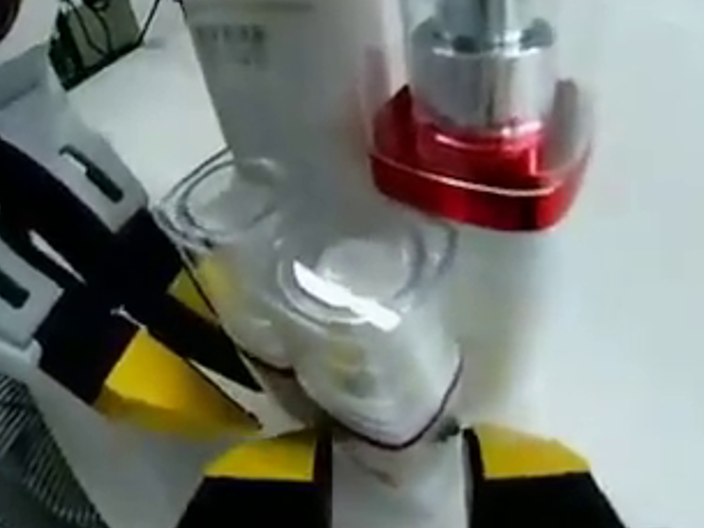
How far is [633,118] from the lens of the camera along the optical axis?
0.880 feet

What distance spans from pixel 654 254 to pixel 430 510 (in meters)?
0.15

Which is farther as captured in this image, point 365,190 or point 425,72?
point 365,190

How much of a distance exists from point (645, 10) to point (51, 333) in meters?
0.54

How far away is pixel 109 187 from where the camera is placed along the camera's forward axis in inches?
5.48

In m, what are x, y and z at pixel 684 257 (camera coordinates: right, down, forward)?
(0.158, 0.000, 0.194)

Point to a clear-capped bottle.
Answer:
[361, 342]

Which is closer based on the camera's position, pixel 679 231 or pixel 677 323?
pixel 677 323

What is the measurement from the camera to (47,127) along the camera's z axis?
128 mm

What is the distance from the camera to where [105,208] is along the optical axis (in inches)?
5.32

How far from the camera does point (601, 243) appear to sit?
21.2 cm

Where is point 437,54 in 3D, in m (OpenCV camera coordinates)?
(0.013, -0.032, 0.068)

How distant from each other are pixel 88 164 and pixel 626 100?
1.049 feet

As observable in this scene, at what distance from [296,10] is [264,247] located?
0.04 meters

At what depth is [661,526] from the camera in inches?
4.97

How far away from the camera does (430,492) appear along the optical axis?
155 mm

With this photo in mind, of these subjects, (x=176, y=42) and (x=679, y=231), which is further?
(x=176, y=42)

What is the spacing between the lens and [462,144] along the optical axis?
7.3 cm
